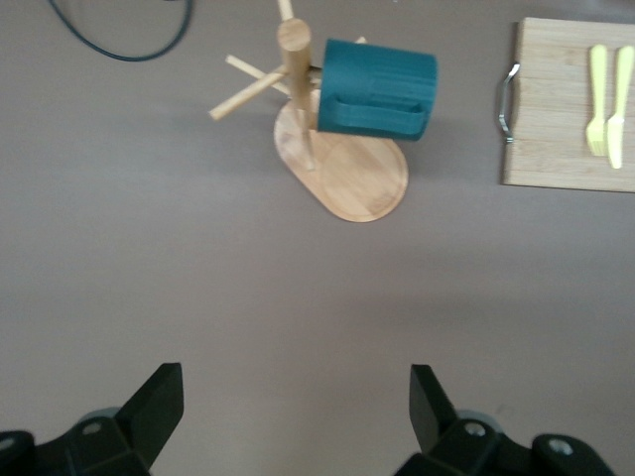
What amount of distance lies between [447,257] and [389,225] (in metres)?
0.104

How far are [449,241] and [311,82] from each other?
1.144ft

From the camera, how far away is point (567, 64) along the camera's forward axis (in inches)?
21.88

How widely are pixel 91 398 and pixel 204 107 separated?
0.481 meters

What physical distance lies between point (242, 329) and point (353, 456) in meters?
0.274

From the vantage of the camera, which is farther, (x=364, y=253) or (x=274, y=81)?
(x=364, y=253)

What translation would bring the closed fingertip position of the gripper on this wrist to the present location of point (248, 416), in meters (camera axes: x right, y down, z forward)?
(-0.104, 0.214, 0.441)

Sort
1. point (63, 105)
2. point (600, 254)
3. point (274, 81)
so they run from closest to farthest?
point (274, 81), point (63, 105), point (600, 254)

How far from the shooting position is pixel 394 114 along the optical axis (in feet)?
1.054

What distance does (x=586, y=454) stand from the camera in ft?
0.309

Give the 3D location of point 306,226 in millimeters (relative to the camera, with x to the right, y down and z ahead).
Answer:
(-22, -24, 582)

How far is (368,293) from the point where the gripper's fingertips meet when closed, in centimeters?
43.7

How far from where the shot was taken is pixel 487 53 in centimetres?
56.7

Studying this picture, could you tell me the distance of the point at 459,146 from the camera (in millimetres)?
578

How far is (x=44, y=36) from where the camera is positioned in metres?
0.550

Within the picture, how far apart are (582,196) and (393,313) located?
0.344m

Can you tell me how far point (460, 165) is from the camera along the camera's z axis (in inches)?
22.85

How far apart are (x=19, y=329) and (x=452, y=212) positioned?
2.253 feet

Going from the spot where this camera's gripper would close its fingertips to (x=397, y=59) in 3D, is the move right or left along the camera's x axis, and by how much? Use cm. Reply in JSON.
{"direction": "right", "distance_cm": 7.3}

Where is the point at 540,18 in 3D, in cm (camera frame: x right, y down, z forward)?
(32.5, -33.1, 56.4)

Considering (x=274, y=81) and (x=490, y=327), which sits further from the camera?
(x=490, y=327)

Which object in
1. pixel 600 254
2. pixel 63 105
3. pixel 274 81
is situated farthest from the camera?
pixel 600 254

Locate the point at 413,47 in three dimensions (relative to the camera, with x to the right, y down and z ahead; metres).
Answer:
(0.137, -0.288, 0.564)

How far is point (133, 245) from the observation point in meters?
0.578

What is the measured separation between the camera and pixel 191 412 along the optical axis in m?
0.602

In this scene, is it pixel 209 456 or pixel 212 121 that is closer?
pixel 212 121

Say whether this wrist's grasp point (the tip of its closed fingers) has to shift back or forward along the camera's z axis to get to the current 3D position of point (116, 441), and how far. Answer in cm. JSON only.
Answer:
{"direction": "back", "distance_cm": 6.5}
